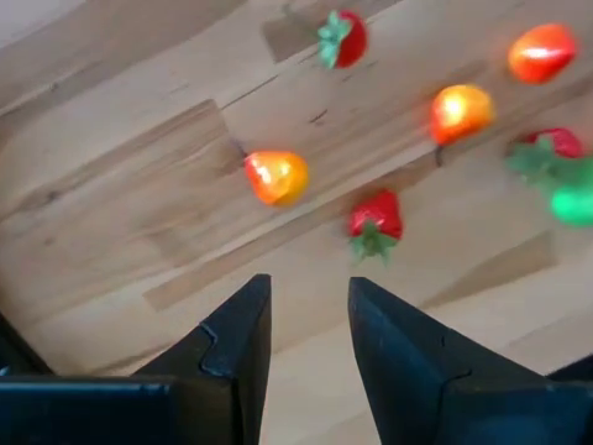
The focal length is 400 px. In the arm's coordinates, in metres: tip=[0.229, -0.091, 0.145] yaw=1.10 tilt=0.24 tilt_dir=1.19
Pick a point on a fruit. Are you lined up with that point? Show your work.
Fruit: pixel (373, 223)
Where the gripper would land: (233, 185)
Offset right in the image ≈ 0.076 m
Offset up in the image ≈ -0.020 m
Image right, in the arm's axes = (cos(yaw), sin(yaw)) = (cos(1.10), sin(1.10)) = (0.454, 0.891)
Image up, in the arm's axes = (-sin(yaw), cos(yaw)) = (-0.891, 0.454)
Move = offset right × image right + offset up × image up = 0.076 × (0.454, 0.891) + (-0.020) × (-0.891, 0.454) = (0.052, 0.059) m
Target = tip + move = (0.229, -0.091) + (0.052, 0.059) = (0.281, -0.032) m
Length of the move = √(0.052² + 0.059²) = 0.079 m
Lined up (within 0.02 m)? 0.079 ≥ 0.02, so no
